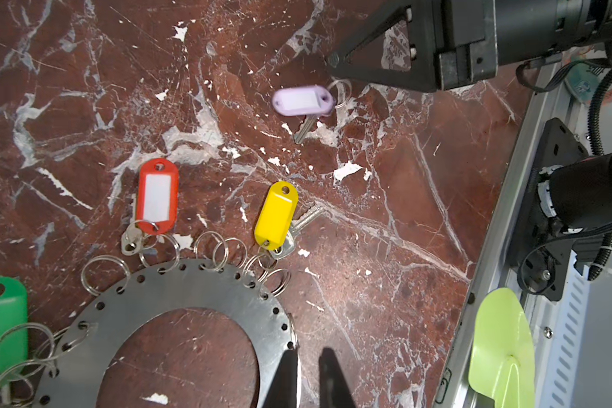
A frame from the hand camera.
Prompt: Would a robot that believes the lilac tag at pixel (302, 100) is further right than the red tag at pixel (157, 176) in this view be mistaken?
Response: No.

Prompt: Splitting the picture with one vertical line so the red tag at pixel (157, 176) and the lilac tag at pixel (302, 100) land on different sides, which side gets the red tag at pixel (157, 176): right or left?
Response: Left.

